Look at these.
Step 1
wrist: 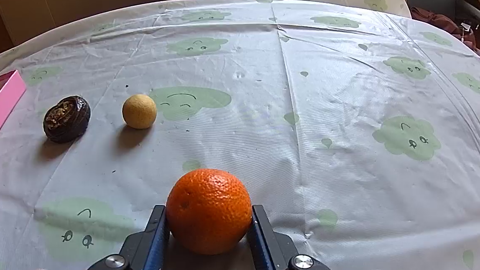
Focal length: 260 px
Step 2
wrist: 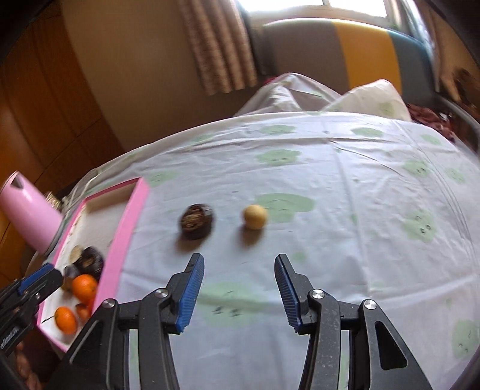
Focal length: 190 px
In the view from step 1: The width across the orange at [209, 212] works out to 3.7 cm.
